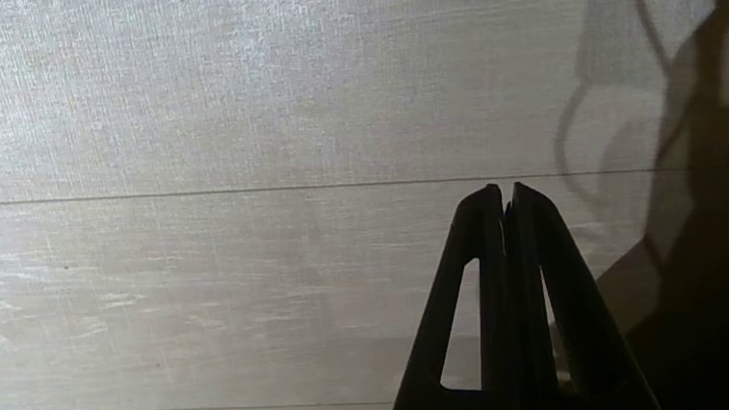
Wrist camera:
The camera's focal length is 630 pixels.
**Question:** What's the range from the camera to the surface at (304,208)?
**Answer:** approx. 470 millimeters

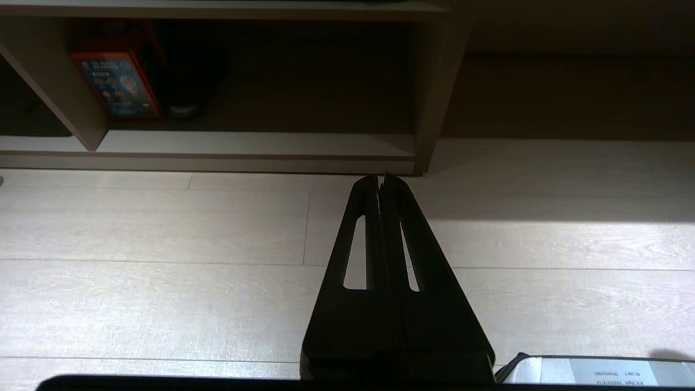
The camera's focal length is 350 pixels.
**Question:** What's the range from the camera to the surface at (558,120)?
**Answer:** approx. 1033 millimeters

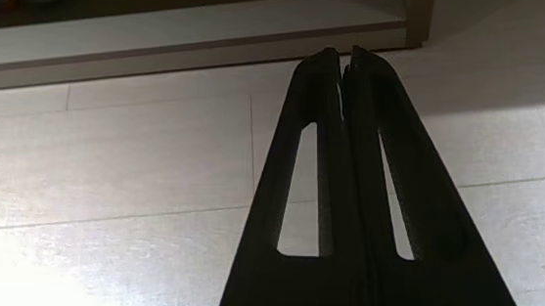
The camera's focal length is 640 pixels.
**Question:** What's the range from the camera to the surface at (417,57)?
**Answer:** approx. 1030 millimeters

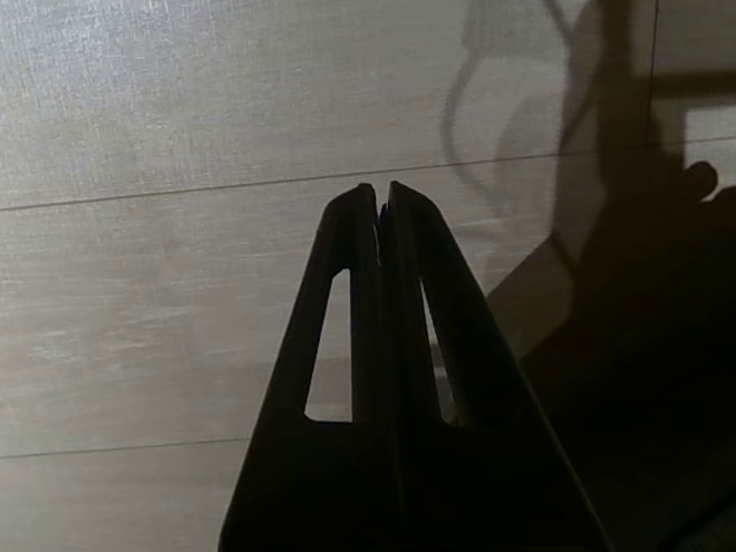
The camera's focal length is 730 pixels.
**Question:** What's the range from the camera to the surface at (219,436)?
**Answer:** approx. 537 millimeters

